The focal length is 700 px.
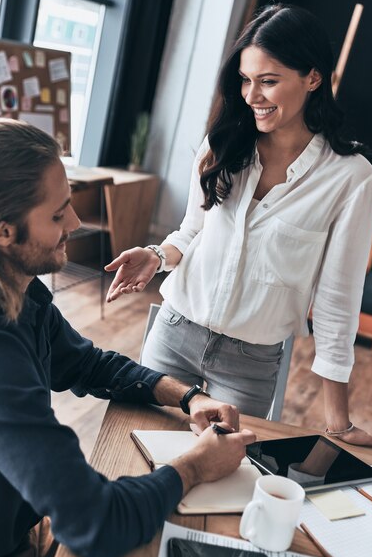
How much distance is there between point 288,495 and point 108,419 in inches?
17.1

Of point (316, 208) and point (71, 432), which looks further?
point (316, 208)

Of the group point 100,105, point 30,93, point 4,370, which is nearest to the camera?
point 4,370

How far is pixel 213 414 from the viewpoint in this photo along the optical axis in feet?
4.52

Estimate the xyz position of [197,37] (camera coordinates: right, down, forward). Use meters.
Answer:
(0.09, -1.84, 5.36)

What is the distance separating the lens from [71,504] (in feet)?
3.18

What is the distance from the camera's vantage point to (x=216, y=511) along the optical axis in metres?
1.12

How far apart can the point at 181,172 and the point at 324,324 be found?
164 inches

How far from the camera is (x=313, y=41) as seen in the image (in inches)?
60.5

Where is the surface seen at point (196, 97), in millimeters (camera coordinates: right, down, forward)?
(82, -1406, 5445)

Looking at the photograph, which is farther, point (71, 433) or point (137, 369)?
point (137, 369)

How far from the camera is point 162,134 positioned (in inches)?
221

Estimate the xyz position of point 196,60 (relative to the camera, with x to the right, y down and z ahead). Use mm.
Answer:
(81, -1678, 5397)

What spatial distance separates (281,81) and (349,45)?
149 inches

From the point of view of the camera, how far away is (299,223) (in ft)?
5.17

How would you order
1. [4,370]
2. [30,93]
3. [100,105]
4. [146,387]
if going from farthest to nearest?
[100,105] > [30,93] > [146,387] > [4,370]

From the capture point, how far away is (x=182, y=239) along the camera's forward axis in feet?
5.82

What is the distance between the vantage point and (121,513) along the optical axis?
998 mm

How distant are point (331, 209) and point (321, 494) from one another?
2.05ft

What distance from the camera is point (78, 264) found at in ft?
16.8

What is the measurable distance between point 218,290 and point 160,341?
20 centimetres

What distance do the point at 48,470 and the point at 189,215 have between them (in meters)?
0.95

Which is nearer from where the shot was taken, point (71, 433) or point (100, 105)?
point (71, 433)
